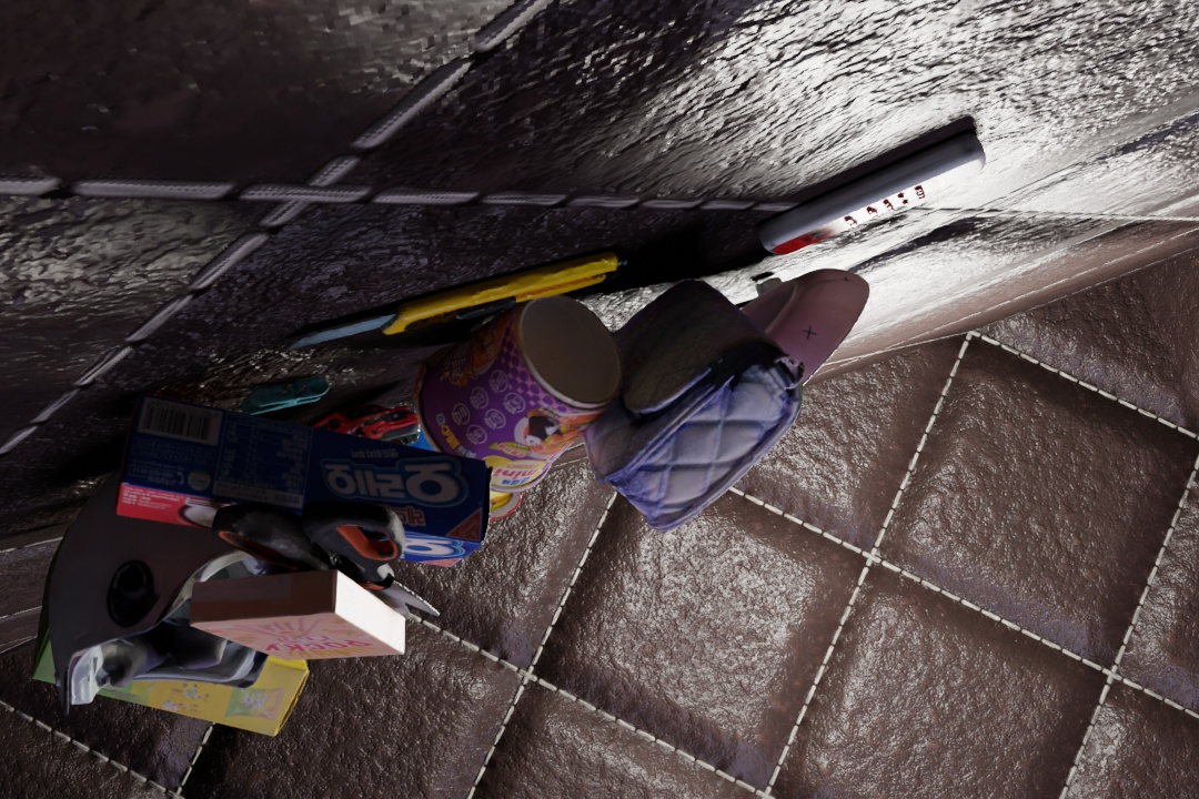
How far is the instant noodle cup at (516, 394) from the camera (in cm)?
64.5
